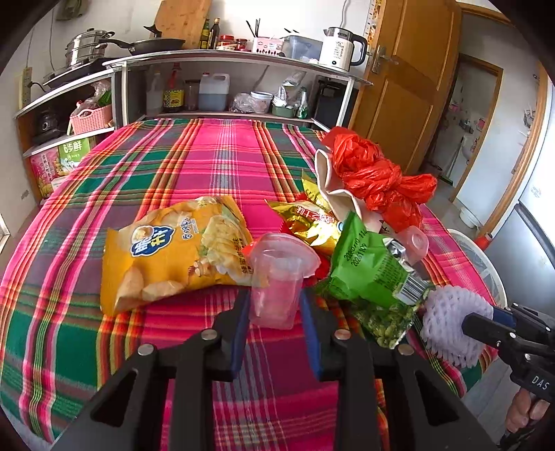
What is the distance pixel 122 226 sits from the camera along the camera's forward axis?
156 millimetres

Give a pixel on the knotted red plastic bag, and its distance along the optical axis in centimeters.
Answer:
(374, 177), 14.4 centimeters

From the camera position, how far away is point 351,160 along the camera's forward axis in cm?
14.4

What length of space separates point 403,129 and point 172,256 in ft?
4.93

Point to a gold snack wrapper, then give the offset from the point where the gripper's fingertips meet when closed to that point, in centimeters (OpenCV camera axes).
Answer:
(305, 222), offset (2.2, -4.6, 2.0)

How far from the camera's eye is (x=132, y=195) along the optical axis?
187 millimetres

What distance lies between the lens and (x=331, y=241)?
139 mm

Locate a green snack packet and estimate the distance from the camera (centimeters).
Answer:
[367,267], 11.2 centimeters

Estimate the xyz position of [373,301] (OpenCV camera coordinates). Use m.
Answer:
(0.058, 0.037, 0.112)

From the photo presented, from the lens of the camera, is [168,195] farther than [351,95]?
No

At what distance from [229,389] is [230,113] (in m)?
1.18

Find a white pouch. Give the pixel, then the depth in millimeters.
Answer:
[333, 187], 169 millimeters

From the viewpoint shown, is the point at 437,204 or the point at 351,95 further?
the point at 437,204

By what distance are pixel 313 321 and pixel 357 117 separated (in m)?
1.21

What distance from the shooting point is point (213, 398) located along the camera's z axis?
83mm

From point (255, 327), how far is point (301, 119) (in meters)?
1.26

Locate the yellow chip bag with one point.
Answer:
(173,253)

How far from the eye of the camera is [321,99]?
1071mm

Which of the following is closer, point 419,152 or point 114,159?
point 114,159

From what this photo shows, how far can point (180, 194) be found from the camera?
201mm

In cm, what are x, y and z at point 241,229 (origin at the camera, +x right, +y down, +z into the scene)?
(-2.6, -0.7, 16.7)

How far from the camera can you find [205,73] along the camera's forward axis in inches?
32.55

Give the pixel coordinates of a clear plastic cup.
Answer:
(277, 278)
